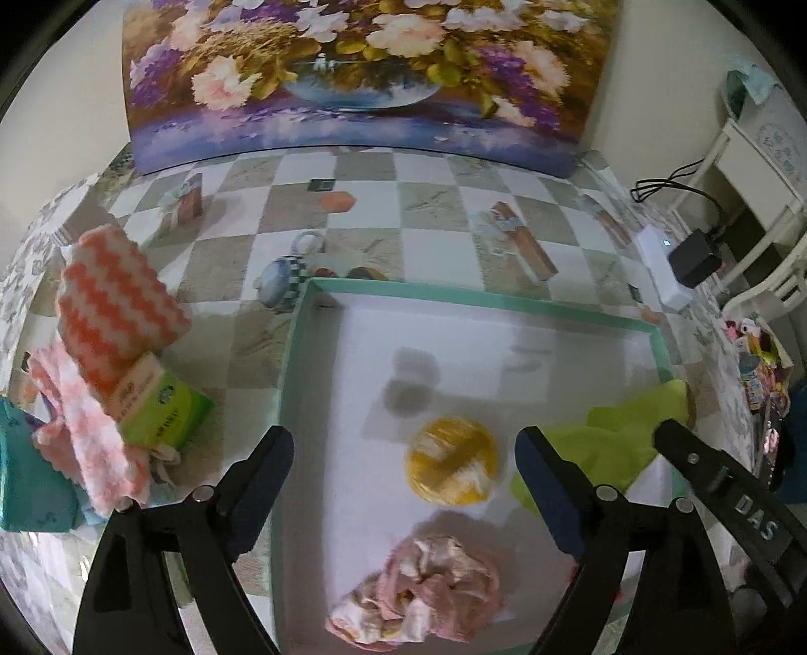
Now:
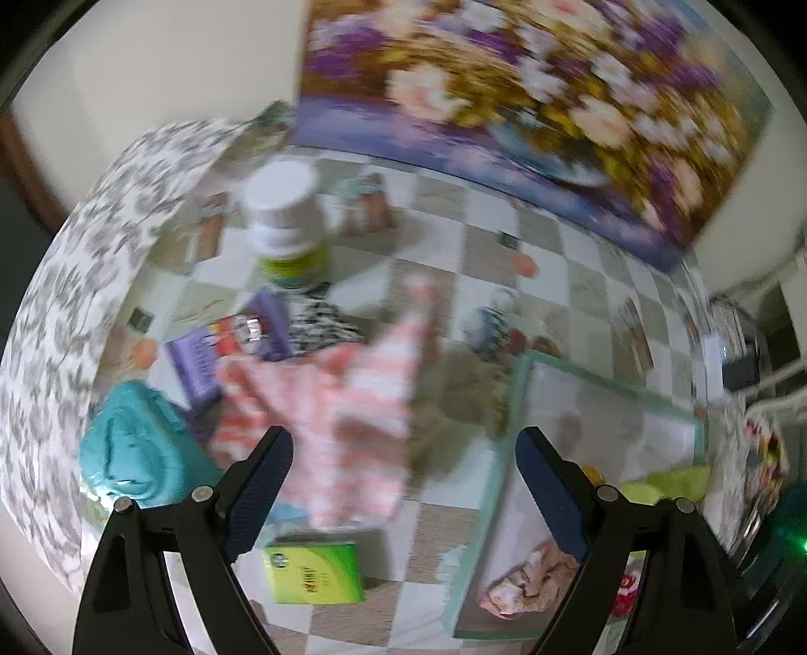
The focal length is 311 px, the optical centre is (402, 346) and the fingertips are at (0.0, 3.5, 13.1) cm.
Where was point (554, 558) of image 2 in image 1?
[408, 566]
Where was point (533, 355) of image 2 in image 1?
[320, 285]
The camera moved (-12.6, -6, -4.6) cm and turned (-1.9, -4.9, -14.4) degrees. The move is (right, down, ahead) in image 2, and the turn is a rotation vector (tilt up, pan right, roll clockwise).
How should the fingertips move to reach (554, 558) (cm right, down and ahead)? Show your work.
In image 1: (408, 566)
Lens distortion: too large to triangulate
Depth ≈ 17.1 cm
Right of the camera ≈ 11.4 cm
Down from the camera ≈ 15.9 cm
From the fingertips = (right, down, depth) − fingertips = (11.4, 15.9, 17.1) − (0.0, 3.5, 13.1) = (11.4, 12.4, 4.0) cm
Would closing now pinch that exact spot? no
